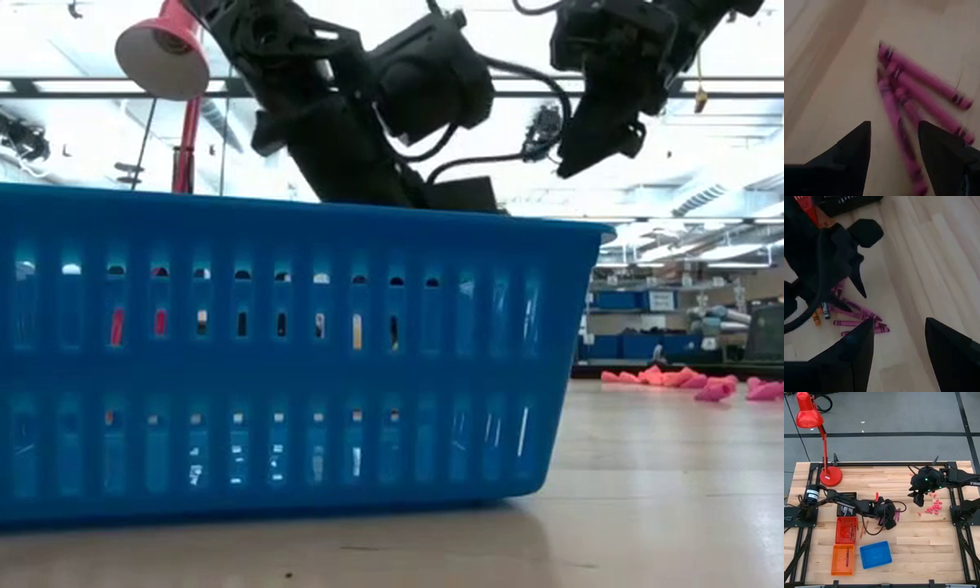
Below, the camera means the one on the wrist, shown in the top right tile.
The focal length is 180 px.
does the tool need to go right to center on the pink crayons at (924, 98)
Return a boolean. True
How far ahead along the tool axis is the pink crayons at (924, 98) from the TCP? Roughly 2.4 cm ahead of the tips.
